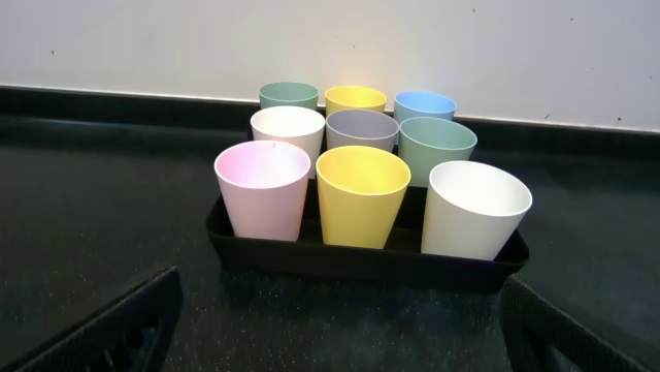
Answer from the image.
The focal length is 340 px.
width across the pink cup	7 cm.
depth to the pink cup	29 cm.
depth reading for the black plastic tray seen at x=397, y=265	27 cm.
